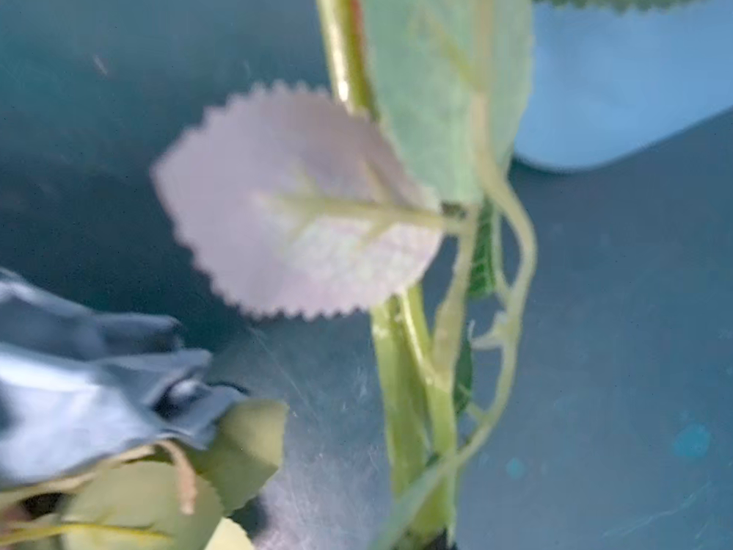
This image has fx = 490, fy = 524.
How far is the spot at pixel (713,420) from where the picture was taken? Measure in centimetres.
Roughly 21.9 cm
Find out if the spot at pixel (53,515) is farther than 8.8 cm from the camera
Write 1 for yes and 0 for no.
1
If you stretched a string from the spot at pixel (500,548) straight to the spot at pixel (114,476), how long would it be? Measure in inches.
Roughly 6.1 in
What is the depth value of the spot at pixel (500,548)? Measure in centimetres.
Roughly 20.3 cm
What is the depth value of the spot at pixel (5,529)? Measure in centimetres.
Roughly 13.4 cm
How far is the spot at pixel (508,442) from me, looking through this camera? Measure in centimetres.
Roughly 20.4 cm
